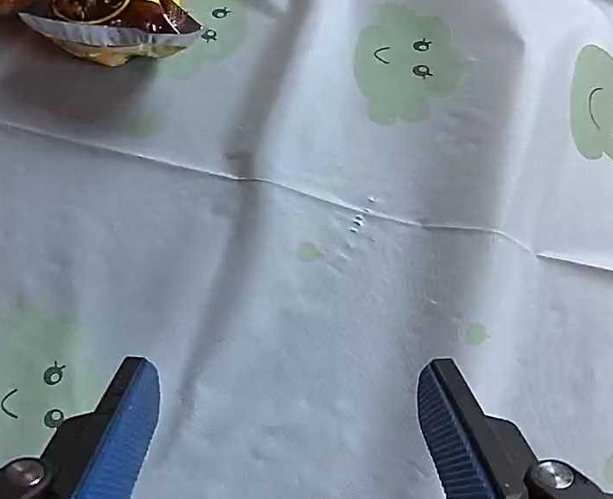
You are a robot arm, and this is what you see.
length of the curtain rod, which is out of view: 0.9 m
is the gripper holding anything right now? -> no, there's nothing between its fingers.
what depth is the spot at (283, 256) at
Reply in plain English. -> Roughly 6.8 in.
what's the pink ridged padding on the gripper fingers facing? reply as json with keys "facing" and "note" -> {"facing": "inward, toward the gap between the fingers", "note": "the ridged padding is blue, not pink"}
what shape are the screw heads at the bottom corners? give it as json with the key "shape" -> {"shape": "round"}
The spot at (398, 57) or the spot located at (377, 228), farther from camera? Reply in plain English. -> The spot at (398, 57) is more distant.
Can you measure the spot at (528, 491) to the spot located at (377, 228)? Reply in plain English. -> About 4.5 in.
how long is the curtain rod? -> 0.9 m
